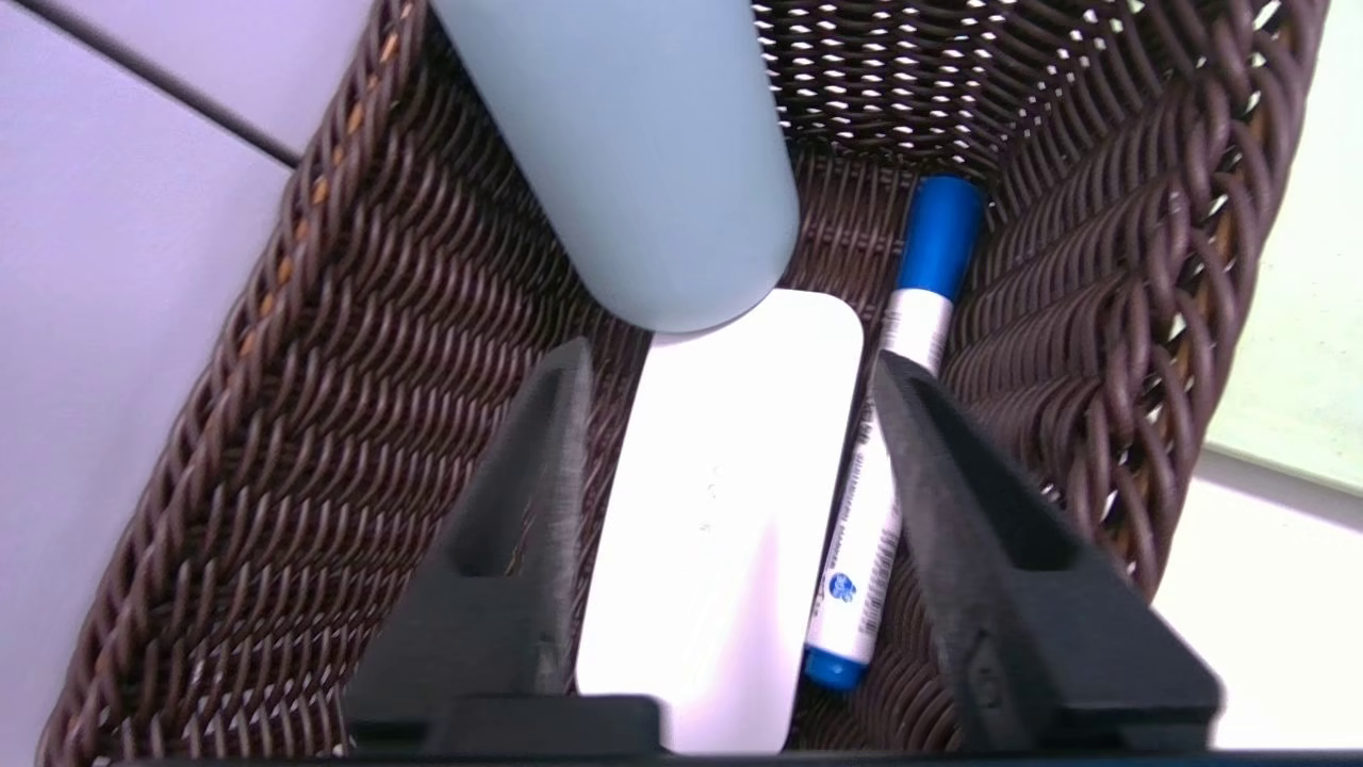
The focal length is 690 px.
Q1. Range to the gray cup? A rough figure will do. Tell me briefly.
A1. About 6 in.

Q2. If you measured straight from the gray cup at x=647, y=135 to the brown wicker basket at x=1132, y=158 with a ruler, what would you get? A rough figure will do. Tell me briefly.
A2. Around 4 in, point to point.

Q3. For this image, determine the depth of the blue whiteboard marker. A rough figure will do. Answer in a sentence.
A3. It's about 8 in away.

